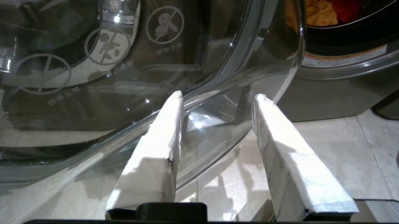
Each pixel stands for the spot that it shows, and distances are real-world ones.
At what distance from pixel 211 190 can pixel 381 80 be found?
66.8 cm

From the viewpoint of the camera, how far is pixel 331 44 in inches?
22.39

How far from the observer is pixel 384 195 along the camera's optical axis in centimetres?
74.8

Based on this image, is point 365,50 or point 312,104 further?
point 312,104

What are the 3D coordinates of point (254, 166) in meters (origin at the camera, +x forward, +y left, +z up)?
(0.789, -0.208, -0.205)

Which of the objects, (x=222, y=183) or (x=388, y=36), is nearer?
(x=388, y=36)

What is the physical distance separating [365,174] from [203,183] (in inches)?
24.03

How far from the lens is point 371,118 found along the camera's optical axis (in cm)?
90.1

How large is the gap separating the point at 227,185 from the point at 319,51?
52.3 centimetres

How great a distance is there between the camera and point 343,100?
2.454 feet

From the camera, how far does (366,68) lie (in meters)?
0.60

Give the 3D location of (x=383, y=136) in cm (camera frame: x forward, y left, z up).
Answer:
(86.1, -75.8, -10.3)

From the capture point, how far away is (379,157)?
819 millimetres

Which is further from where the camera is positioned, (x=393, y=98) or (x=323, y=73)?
(x=393, y=98)

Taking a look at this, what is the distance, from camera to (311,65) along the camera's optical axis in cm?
58.9

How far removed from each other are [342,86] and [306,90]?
0.383 feet

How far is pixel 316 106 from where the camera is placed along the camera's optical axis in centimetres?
76.7

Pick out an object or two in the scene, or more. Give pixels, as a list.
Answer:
- glass door (122, 76)
